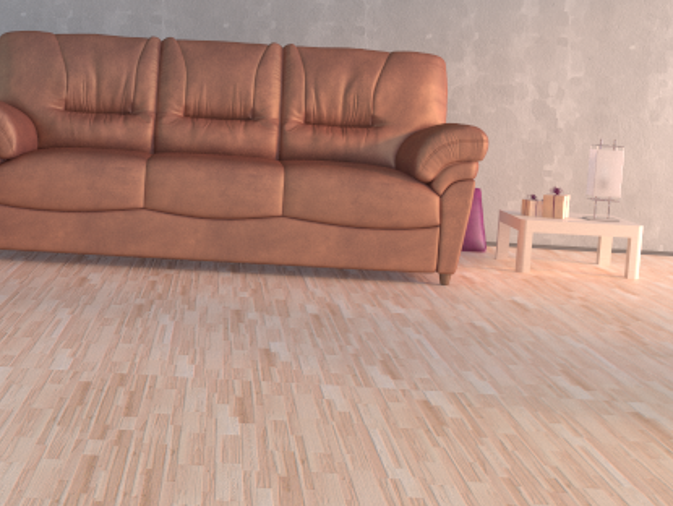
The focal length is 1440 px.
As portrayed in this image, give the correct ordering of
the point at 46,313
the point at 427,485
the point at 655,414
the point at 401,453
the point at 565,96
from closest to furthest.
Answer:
the point at 427,485, the point at 401,453, the point at 655,414, the point at 46,313, the point at 565,96

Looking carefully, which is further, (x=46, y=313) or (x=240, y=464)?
(x=46, y=313)

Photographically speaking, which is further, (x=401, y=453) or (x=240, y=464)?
(x=401, y=453)

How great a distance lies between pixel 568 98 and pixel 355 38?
1.15 m

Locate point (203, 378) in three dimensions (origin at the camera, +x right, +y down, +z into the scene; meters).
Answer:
(-0.35, 0.33, 3.73)

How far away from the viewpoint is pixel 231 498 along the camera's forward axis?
266 centimetres

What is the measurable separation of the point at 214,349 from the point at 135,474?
1.39m

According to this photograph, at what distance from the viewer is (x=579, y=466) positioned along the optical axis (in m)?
3.11

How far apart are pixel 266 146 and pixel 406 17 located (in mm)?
1511

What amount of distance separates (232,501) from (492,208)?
5.16 meters

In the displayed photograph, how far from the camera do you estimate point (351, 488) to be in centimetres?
279

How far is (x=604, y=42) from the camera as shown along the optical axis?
7602mm

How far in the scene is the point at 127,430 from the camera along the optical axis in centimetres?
311

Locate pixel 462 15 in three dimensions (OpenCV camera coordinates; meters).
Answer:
(0.65, -1.23, 7.53)

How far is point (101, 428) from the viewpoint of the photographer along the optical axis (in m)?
3.11

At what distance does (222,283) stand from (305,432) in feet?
7.81

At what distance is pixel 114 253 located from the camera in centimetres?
579

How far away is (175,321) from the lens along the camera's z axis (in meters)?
4.58

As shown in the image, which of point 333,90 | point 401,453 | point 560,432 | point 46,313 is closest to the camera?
point 401,453

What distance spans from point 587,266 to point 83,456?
445 cm

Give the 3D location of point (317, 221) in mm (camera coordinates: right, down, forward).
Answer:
(-81, -128, 5834)

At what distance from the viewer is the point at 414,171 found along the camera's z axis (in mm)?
5866

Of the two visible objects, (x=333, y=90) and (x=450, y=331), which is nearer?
(x=450, y=331)
